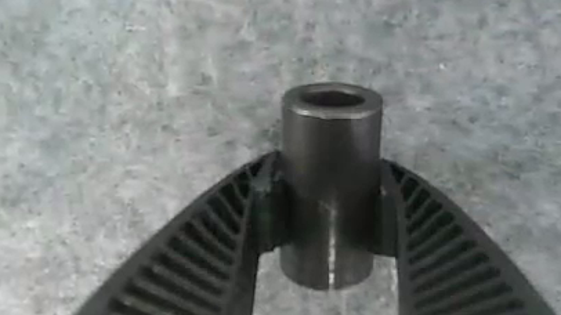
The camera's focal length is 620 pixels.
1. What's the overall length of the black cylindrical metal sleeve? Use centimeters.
4 cm
